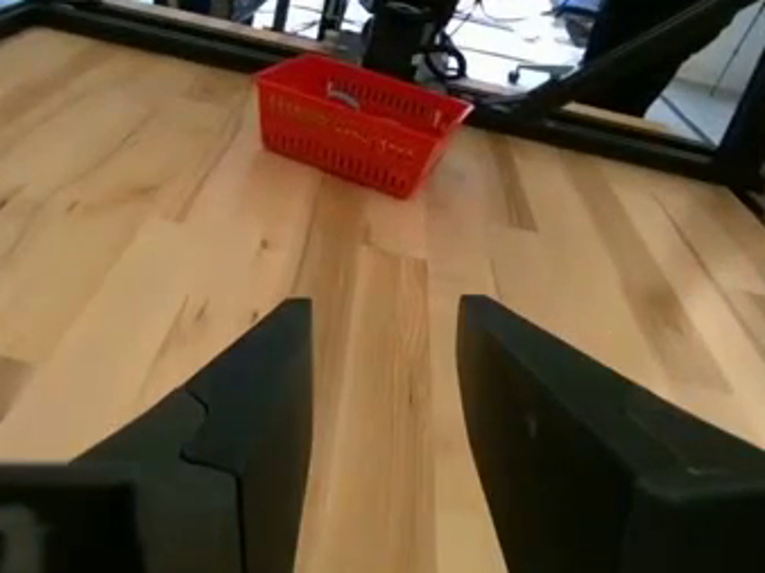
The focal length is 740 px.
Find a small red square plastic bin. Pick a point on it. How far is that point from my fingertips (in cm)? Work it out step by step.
Where the fingertips would meet: pixel (394, 332), depth ≈ 11.0 cm
Small red square plastic bin: pixel (354, 123), depth ≈ 53.4 cm
Ahead = object depth - fingertip depth = 53.4 - 11.0 = 42.4 cm
Right of the fingertips ≈ 1.0 cm
Down from the fingertips ≈ -7.7 cm
Total distance = sqrt(ahead^2 + right^2 + down^2) = sqrt(42.4^2 + 1.0^2 + (-7.7)^2) = 43.1 cm
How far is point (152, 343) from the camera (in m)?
0.348
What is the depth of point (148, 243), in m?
0.422
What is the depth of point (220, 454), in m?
0.062
